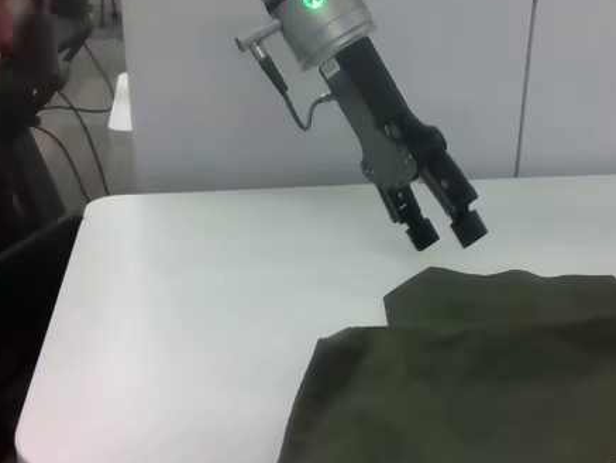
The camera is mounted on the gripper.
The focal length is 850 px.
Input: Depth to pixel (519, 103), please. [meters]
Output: I'd say 0.885 m.
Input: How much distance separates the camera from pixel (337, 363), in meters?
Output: Its depth is about 0.540 m.
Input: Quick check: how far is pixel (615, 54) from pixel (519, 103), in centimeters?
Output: 10.6 cm or so.
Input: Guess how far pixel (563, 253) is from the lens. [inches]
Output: Roughly 27.9 in from the viewpoint.
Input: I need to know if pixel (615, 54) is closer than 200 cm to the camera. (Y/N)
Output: Y
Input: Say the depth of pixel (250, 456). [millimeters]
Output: Roughly 477 mm.
